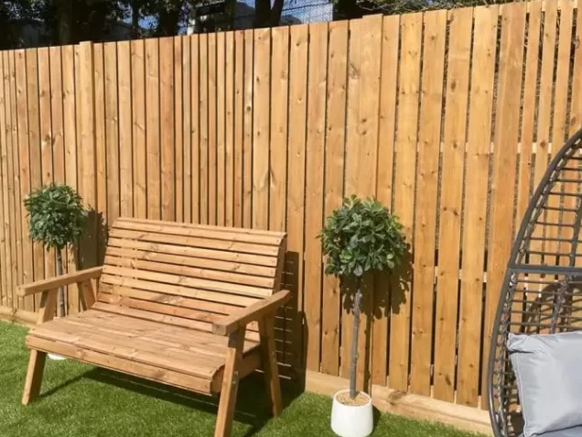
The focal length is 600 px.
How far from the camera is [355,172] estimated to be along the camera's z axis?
341 centimetres

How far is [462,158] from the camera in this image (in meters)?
3.12

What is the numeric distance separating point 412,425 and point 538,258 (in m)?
1.14

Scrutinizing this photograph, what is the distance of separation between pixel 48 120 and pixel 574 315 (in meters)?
3.85

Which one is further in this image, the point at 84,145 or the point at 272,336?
the point at 84,145

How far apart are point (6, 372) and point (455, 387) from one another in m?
2.87

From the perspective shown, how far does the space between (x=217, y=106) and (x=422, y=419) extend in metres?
2.26

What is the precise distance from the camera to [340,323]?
3576 mm

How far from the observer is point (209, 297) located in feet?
11.7

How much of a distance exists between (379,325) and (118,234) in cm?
187

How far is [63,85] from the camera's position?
4.47 metres

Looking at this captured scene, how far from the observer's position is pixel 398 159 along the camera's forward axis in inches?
130

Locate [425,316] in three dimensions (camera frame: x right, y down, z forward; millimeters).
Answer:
(751, 545, 3307)

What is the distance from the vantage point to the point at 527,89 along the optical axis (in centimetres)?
293

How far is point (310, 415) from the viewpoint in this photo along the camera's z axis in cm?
340

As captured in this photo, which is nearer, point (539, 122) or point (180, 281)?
point (539, 122)

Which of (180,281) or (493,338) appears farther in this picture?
(180,281)

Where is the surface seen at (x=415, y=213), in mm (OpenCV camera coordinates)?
(687, -25, 3275)

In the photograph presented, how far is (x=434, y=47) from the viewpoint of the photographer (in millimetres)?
3147

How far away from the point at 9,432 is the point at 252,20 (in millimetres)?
12144

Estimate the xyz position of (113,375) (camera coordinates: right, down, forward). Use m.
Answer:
(-1.17, 1.03, 3.94)

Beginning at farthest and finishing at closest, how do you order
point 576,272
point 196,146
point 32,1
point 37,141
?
point 32,1 → point 37,141 → point 196,146 → point 576,272

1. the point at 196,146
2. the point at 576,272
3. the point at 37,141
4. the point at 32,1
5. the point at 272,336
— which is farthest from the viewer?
the point at 32,1
